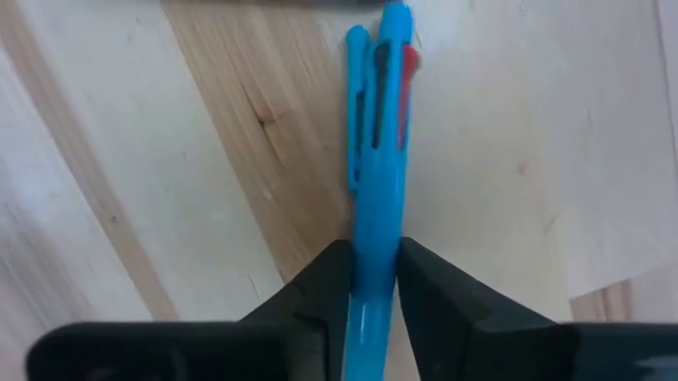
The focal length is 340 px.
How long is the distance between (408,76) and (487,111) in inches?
1.24

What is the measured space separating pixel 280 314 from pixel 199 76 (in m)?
0.070

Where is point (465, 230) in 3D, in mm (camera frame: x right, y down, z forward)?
(41, 12, 111)

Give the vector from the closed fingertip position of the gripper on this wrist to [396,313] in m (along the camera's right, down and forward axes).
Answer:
(0.008, 0.022, 0.005)

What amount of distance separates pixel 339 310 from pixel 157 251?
0.064 m

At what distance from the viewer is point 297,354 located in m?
0.038

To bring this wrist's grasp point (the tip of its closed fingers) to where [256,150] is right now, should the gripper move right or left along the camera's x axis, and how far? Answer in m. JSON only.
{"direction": "left", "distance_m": 0.035}

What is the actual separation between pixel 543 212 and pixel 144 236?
126mm

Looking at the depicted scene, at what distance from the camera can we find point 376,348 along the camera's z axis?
10.0 cm

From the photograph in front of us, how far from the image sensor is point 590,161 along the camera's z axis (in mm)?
110

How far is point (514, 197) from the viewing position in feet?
0.361

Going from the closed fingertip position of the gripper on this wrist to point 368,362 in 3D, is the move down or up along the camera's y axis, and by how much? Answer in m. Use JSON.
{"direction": "down", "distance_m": 0.031}

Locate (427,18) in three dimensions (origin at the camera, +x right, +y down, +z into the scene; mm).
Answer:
(25, -49, 97)

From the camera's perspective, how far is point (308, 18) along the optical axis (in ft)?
0.310

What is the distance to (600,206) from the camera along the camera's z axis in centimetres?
11.3

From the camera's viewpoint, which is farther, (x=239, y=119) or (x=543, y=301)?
(x=543, y=301)

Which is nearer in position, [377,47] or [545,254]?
[377,47]

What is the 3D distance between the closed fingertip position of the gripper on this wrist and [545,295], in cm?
6.4

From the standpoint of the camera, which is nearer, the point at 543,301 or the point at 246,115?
the point at 246,115

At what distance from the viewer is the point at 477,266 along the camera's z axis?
11.4cm

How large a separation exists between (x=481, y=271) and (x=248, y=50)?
0.100m

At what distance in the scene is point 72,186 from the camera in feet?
0.323

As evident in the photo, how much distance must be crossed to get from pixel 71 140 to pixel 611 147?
6.44 inches

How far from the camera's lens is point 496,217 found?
0.111 metres

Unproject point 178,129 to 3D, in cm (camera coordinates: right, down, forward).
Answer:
(-4.6, -1.8, 9.8)
